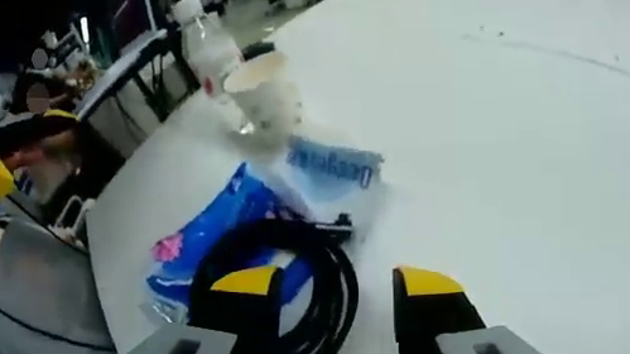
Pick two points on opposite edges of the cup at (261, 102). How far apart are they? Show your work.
Physical span ≈ 5.3 cm
Opposite edges: (245, 114), (292, 82)
Span in the image = √((292 − 245)² + (114 − 82)²) = 57 px
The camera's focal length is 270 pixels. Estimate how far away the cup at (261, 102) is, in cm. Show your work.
Distance from the camera = focal length × physical span ÷ span in the image = 270 × 5.3 ÷ 57 = 25.1 cm
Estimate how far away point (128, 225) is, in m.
0.273
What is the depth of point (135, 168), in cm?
37.5
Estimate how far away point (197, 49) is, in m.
0.244
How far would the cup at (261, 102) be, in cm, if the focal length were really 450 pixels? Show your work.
Distance from the camera = focal length × physical span ÷ span in the image = 450 × 5.3 ÷ 57 = 41.8 cm
